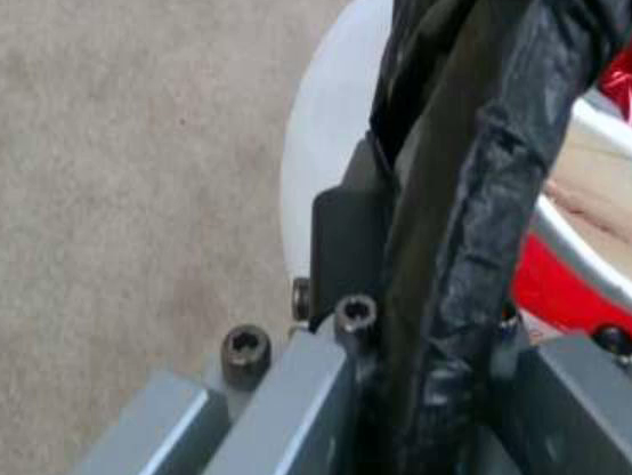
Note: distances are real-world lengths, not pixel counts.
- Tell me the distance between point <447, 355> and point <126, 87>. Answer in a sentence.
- That's roughly 56.5 cm.
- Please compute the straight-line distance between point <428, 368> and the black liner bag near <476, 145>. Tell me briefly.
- About 2.4 cm apart.
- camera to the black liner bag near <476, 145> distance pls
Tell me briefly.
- Estimated at 7.3 cm.
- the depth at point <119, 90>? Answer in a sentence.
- It's roughly 57.8 cm from the lens.
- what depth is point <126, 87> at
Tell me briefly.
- 58.3 cm, roughly.
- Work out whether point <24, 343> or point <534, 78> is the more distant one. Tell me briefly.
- Point <24, 343>.
